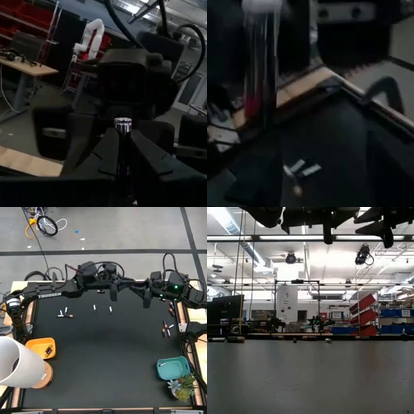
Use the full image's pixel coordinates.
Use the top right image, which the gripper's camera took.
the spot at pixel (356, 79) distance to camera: 255 centimeters.
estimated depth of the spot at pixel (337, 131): 66 centimeters.
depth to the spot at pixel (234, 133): 73 centimeters.
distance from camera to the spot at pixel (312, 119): 72 centimeters.
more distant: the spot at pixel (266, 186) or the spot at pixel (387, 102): The spot at pixel (387, 102).
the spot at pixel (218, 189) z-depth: 6 centimeters.
